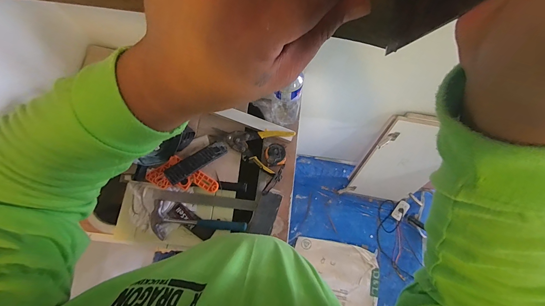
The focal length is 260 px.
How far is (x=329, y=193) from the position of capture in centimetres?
163.4

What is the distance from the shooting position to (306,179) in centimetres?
166.5

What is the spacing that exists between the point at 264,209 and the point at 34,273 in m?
0.531

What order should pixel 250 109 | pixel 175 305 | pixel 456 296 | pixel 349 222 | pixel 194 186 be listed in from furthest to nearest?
pixel 349 222, pixel 250 109, pixel 194 186, pixel 175 305, pixel 456 296

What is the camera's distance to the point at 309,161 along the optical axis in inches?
65.81

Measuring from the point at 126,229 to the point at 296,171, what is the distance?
1.114 m

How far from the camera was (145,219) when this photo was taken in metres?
0.700

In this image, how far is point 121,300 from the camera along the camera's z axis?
229mm

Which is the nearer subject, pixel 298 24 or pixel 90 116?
pixel 298 24

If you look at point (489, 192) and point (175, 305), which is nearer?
point (489, 192)

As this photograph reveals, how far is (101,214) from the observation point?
2.325 ft

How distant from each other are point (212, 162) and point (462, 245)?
626mm

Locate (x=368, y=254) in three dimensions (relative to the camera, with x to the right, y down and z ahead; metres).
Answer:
(0.527, 0.559, 1.442)

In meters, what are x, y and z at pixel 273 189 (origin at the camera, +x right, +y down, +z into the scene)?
(0.002, 0.102, 0.735)

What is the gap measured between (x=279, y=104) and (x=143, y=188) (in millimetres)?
450

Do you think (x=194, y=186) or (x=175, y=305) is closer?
(x=175, y=305)

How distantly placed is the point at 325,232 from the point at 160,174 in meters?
1.115

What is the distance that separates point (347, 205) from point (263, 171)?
3.302 feet

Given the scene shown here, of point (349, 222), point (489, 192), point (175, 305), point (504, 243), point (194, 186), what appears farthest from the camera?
point (349, 222)

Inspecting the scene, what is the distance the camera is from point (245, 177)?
0.750 metres

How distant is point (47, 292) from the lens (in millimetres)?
216

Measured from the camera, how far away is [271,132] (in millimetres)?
750

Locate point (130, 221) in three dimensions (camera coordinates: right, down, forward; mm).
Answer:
(-377, 182, 700)
